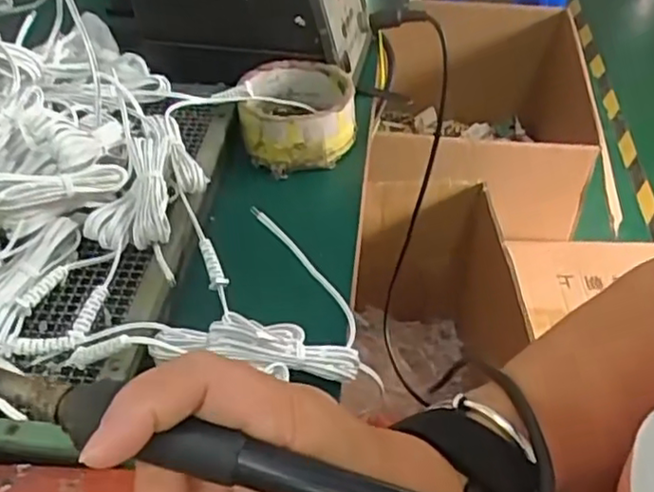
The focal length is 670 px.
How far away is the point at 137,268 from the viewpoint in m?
0.363

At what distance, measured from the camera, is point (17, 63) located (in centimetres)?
38.7

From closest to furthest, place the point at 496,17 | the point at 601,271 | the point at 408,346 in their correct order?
the point at 408,346 → the point at 601,271 → the point at 496,17

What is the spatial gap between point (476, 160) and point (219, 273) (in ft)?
2.717

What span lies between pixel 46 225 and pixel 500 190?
96.1 cm

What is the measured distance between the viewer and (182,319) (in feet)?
1.105

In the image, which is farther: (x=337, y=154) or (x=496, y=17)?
(x=496, y=17)

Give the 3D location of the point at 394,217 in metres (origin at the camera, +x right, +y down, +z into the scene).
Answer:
(0.097, -0.041, 0.955)

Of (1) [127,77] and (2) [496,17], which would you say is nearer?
(1) [127,77]

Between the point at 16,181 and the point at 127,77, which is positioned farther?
the point at 127,77

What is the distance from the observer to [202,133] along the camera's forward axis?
45.9cm

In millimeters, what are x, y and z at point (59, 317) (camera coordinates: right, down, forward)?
(-137, 37, 341)

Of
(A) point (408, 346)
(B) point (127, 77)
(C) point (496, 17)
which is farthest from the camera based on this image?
(C) point (496, 17)

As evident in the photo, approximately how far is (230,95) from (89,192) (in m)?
0.134

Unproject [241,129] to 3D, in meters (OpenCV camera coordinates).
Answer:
(-0.059, -0.080, 0.461)

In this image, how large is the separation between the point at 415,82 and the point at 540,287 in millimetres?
544

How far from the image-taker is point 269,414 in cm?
19.8

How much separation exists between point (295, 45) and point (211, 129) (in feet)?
0.308

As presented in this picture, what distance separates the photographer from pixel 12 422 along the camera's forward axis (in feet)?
0.958

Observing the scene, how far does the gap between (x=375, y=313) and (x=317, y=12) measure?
690 millimetres

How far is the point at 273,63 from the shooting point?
0.492m

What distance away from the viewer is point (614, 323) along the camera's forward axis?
30.7 centimetres

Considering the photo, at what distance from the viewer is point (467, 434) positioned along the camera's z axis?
9.54 inches
